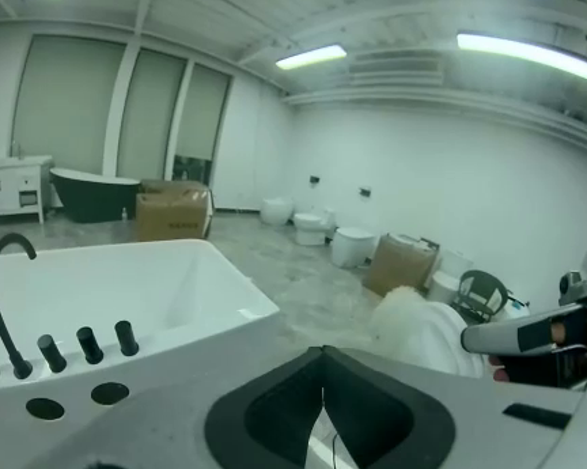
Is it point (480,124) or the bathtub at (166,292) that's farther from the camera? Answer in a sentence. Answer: Ranking point (480,124) and the bathtub at (166,292) by depth, the farther comes out as point (480,124).
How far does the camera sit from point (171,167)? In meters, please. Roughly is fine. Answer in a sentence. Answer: Point (171,167) appears at a camera distance of 3.3m.
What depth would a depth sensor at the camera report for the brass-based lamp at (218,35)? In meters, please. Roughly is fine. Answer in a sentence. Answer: I'd need a view that shows the brass-based lamp, and this one doesn't.
